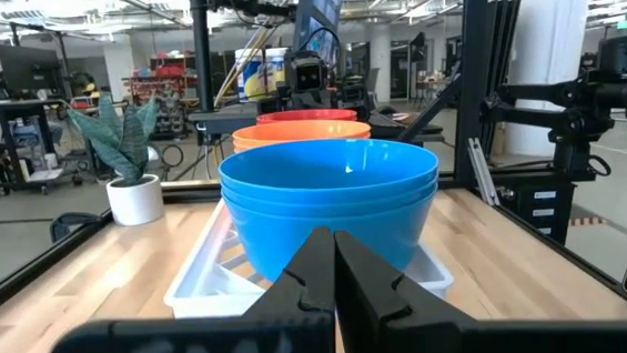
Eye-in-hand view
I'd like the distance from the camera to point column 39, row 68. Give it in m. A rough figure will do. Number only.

4.0

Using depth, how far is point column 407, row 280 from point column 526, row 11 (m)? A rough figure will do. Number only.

4.2

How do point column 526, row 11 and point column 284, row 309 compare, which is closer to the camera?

point column 284, row 309

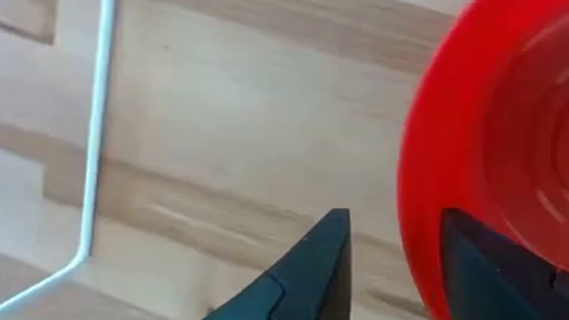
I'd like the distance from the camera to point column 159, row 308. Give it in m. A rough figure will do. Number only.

0.2

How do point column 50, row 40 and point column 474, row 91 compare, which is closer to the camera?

point column 474, row 91

